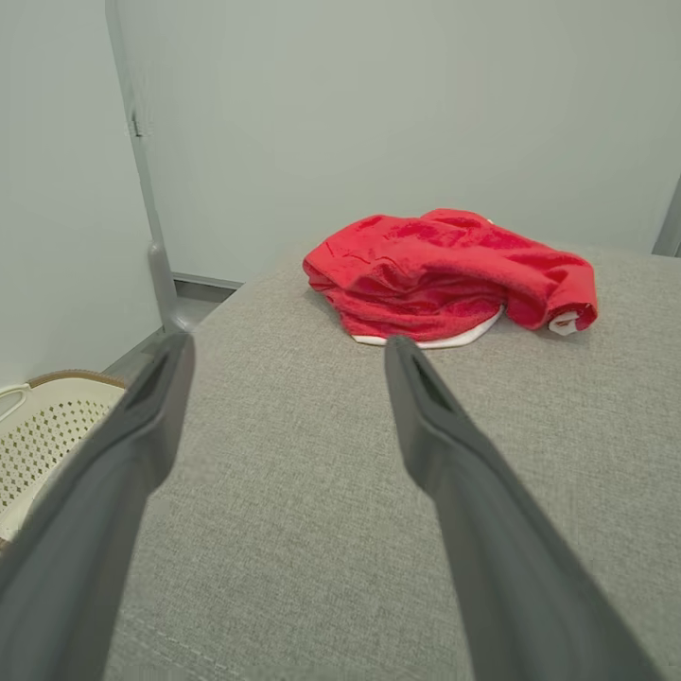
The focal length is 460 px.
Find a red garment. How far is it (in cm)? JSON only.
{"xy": [415, 277], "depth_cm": 31.1}
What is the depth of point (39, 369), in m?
0.67
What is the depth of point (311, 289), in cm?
41.9
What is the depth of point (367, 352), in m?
0.33
